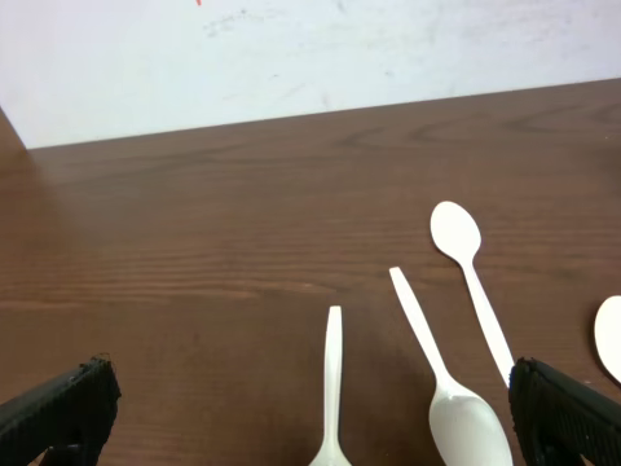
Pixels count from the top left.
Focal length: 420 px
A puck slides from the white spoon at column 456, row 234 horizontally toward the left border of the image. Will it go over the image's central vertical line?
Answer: Yes.
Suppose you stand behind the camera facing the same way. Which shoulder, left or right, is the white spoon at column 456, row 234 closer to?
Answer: Right.
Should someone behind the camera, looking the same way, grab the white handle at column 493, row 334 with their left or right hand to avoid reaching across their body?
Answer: Right.
